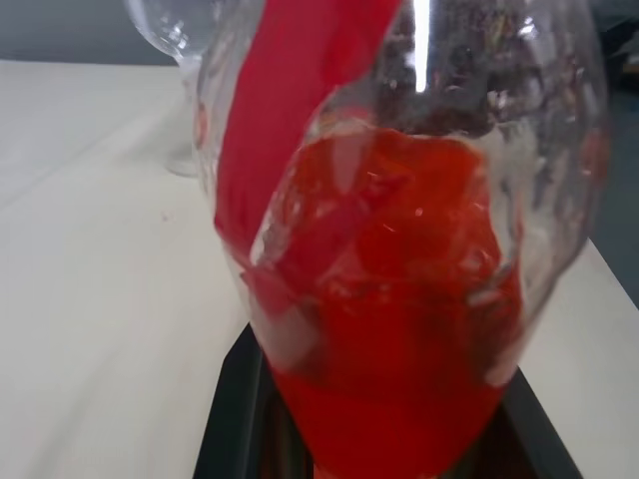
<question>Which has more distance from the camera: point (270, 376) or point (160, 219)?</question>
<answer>Point (160, 219)</answer>
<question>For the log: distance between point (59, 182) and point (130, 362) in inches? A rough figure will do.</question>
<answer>About 8 inches</answer>
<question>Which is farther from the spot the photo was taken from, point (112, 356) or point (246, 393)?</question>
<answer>Point (112, 356)</answer>
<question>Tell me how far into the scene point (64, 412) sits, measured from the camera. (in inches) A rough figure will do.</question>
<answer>About 6 inches</answer>
